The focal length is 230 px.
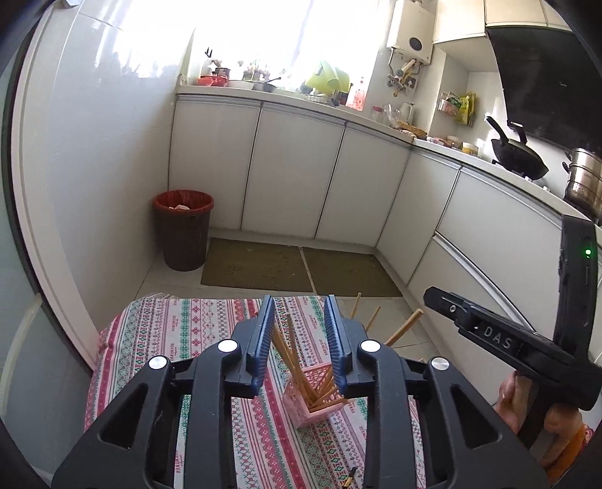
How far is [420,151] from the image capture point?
39.98 inches

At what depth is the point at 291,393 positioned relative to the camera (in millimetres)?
298

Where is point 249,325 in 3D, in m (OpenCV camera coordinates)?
(-0.023, 0.035, 0.097)

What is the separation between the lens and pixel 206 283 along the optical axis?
907mm

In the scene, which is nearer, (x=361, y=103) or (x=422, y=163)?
(x=422, y=163)

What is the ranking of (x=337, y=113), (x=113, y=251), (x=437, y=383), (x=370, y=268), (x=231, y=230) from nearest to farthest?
(x=437, y=383)
(x=113, y=251)
(x=337, y=113)
(x=231, y=230)
(x=370, y=268)

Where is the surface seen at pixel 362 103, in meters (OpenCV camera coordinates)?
(0.440, -1.027, 1.400)

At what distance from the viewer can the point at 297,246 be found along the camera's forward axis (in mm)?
1307

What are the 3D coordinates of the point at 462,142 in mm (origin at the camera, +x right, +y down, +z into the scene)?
(1069, -689, 1151)

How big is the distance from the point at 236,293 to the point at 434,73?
1887 mm

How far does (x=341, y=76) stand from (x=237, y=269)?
1228 mm

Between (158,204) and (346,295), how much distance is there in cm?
91.1

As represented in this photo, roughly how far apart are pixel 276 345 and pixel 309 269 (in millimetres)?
910

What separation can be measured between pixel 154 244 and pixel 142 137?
0.49 metres

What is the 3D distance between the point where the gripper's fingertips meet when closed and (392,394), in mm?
81

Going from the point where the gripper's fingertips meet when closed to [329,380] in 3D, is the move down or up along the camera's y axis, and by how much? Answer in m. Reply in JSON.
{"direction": "down", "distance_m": 0.166}

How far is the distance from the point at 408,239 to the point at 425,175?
0.33 metres

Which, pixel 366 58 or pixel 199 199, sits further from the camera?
pixel 366 58

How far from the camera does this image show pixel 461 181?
76.3 centimetres

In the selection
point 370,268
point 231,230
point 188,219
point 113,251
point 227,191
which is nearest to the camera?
point 113,251

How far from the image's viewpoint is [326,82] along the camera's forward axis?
1082 mm

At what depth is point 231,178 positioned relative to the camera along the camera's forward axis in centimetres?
102.7

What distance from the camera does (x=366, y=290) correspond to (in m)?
1.12

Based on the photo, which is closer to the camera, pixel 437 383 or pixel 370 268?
pixel 437 383

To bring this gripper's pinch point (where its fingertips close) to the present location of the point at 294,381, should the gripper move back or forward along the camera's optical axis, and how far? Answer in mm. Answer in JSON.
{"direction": "forward", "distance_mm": 154}

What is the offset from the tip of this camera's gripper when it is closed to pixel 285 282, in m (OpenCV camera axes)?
(-0.069, 0.129, 0.916)

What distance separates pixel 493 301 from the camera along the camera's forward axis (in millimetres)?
575
